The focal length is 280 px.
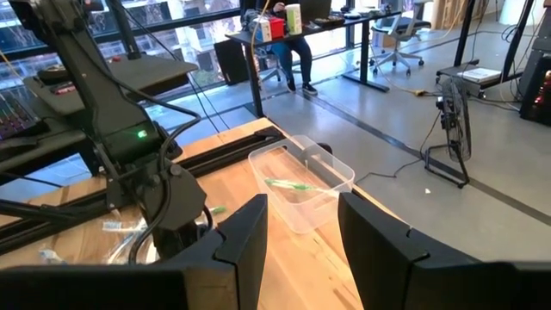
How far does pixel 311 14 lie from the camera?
8.144ft

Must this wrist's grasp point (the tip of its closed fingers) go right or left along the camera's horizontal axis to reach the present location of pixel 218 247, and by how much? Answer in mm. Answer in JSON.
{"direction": "left", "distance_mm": 25}

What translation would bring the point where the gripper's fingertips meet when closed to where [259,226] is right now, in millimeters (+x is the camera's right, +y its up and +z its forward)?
(-17, -2, -28)

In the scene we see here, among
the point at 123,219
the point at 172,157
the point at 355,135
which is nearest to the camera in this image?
the point at 172,157

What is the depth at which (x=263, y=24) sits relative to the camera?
216.8 cm

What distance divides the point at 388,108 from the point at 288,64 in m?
1.218

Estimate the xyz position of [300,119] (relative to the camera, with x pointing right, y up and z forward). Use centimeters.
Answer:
(20.2, 35.0, 277.9)

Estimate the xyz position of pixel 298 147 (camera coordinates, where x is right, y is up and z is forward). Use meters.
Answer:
(0.043, 0.017, 0.682)

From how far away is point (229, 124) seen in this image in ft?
9.315

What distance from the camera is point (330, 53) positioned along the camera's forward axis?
4.141 m

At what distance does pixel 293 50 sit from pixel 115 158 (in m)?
3.045

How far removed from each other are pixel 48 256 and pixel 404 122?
2548 millimetres

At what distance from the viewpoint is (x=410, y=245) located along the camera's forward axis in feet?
0.210

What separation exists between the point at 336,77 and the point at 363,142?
61.81 inches

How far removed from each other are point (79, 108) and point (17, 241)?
1.314 feet

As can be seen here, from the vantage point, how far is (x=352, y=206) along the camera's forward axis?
0.089m

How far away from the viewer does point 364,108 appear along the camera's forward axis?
9.186 ft

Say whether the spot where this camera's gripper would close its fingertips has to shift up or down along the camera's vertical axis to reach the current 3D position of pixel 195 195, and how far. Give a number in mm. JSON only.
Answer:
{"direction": "down", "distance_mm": 27}

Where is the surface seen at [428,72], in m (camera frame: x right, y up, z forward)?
(1.802, 0.996, 3.371)

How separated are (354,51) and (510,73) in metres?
2.049

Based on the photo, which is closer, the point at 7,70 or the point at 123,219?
the point at 123,219

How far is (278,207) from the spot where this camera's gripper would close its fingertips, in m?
0.429

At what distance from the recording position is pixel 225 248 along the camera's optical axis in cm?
6.3

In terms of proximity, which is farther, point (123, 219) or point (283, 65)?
point (283, 65)

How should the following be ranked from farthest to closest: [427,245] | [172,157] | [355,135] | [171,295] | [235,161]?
[355,135]
[235,161]
[172,157]
[427,245]
[171,295]

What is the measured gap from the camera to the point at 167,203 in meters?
0.293

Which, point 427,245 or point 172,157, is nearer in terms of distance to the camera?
point 427,245
